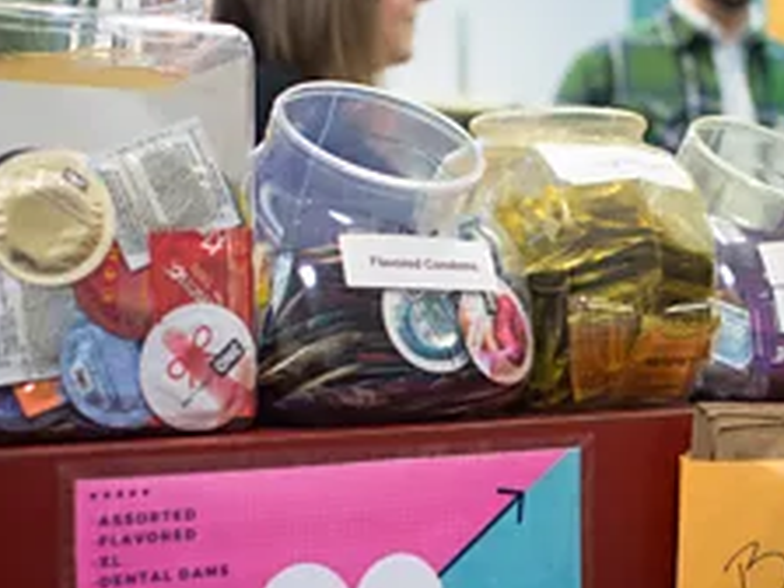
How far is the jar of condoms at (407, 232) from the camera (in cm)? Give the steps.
Endpoints: (377, 88), (377, 422)
True size ≈ 17.3 cm
Size in pixels = 422 - 88 = 334 px
Focal length ≈ 1320 px
Distance from the camera = focal length × true size / size in pixels = 1320 × 17.3 / 334 = 68.4 cm
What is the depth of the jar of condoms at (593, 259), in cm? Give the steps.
Endpoints: (593, 108), (593, 409)
True size ≈ 17.5 cm
Size in pixels = 409 - 108 = 301 px
Distance from the camera = focal length × true size / size in pixels = 1320 × 17.5 / 301 = 76.7 cm
